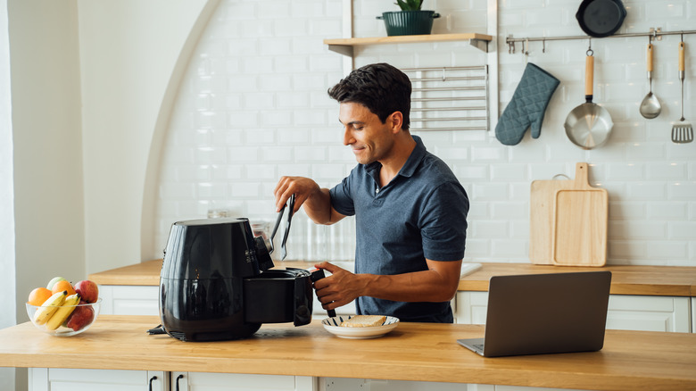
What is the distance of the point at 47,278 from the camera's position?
12.6 ft

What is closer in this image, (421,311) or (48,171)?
(421,311)

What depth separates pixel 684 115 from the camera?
3.63m

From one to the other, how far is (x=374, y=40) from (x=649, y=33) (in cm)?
138

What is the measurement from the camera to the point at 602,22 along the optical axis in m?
3.69

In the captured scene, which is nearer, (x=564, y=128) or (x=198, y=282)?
(x=198, y=282)

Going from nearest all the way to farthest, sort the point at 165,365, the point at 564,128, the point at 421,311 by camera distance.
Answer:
1. the point at 165,365
2. the point at 421,311
3. the point at 564,128

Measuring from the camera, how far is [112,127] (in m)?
4.19

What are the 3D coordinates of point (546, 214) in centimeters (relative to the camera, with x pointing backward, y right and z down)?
(-374, 102, 10)

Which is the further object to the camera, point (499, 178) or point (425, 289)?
point (499, 178)

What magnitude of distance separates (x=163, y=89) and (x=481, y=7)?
6.01ft

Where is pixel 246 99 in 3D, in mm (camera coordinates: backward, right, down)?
(-4180, -584, -553)

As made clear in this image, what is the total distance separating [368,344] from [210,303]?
0.46 m

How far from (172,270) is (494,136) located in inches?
88.8

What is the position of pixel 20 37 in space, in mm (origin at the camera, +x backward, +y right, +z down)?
(-3664, -1657, -800)

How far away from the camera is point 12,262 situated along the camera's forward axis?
3604 millimetres

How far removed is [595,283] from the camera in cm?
187

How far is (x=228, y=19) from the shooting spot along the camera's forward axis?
4.18 meters

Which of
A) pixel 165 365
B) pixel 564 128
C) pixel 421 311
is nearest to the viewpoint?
pixel 165 365

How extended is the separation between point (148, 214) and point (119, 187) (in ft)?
0.75

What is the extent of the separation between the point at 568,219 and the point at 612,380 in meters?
2.07

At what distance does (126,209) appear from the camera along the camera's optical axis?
421 centimetres

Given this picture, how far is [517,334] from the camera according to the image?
1861mm
